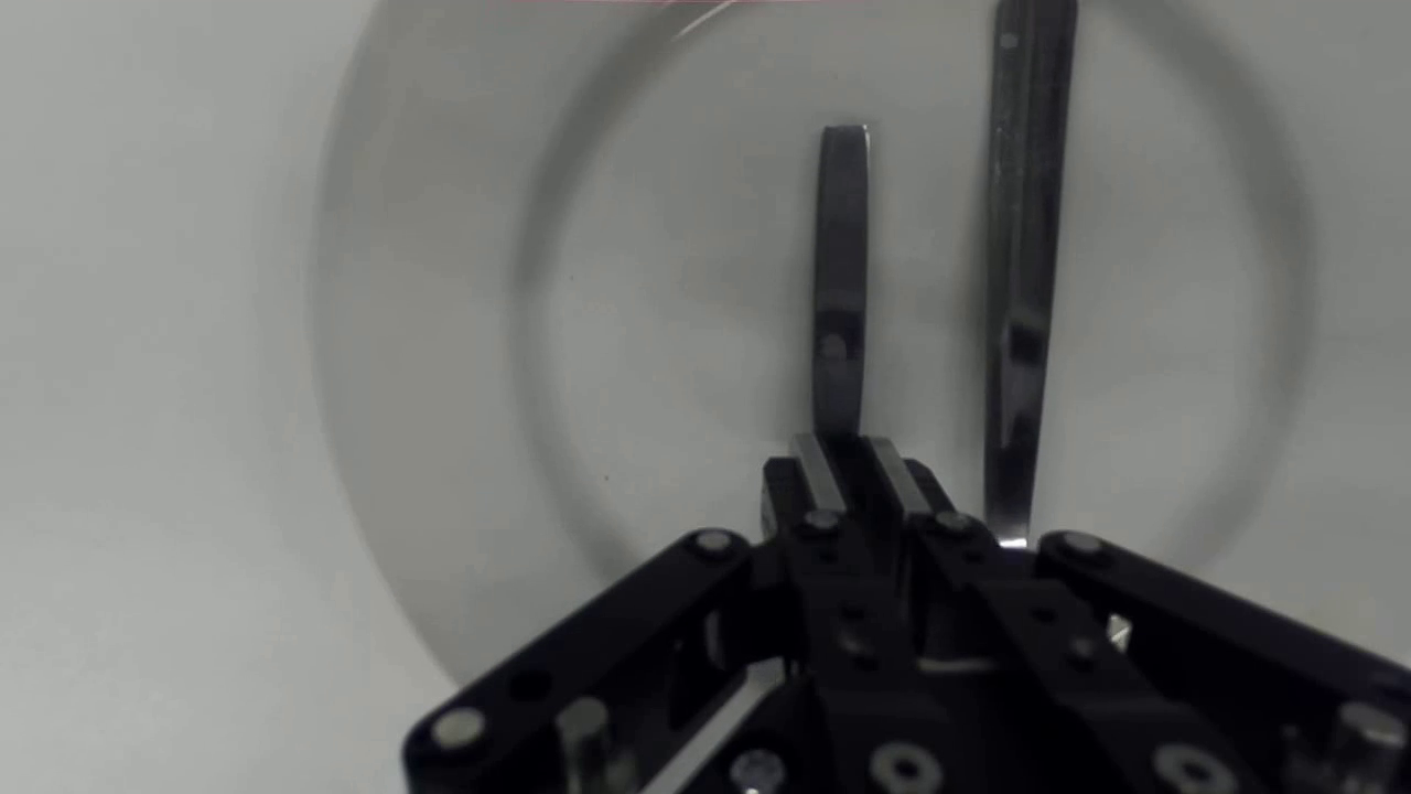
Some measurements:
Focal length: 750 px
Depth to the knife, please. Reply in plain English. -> The depth of the knife is 17 centimetres.
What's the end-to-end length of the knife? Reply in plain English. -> The real-world length of the knife comes to approximately 7 centimetres.
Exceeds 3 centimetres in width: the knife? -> No.
